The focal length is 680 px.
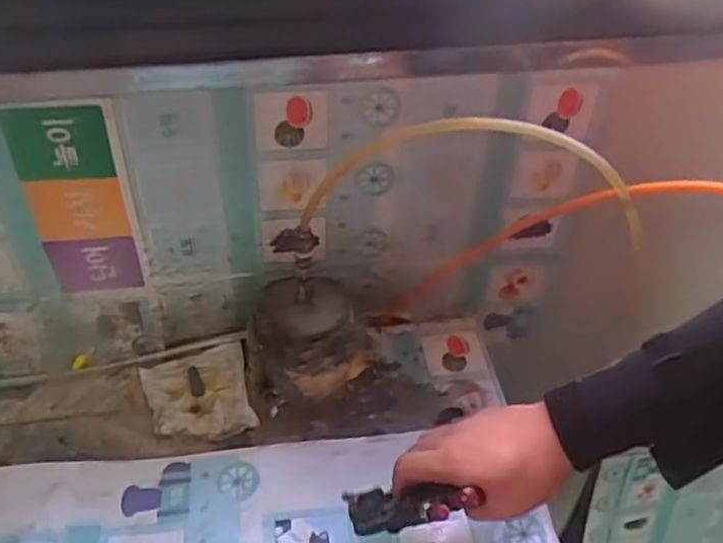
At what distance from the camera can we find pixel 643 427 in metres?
0.480

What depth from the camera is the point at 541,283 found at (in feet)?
2.569

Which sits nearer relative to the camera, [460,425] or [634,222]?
[460,425]

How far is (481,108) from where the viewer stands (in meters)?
0.625

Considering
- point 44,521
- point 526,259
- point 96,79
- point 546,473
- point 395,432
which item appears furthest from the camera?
point 526,259

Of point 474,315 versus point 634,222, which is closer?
point 634,222

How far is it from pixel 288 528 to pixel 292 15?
0.436 metres

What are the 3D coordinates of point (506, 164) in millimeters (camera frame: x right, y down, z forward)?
(142, -105, 669)

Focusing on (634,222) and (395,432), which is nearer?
(634,222)

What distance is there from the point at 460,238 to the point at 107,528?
43.3 centimetres

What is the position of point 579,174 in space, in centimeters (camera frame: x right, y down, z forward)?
(22.0, -9.8, 69.0)

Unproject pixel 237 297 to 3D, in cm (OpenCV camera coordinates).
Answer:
(-13.2, 2.8, 72.7)

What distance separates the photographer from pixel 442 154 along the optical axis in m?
0.640

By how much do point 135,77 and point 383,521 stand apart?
394mm

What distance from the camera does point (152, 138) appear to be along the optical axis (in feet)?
1.894

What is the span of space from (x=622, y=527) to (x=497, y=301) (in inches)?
24.15

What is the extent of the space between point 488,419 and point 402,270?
240 mm

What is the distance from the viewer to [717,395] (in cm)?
46.6

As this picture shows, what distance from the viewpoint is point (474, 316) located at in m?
0.792

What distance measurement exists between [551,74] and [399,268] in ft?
0.811

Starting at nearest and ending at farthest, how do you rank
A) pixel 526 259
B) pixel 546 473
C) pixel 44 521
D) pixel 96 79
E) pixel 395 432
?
pixel 546 473 → pixel 96 79 → pixel 44 521 → pixel 395 432 → pixel 526 259

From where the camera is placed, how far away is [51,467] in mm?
618

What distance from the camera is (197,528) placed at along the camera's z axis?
1.981 ft
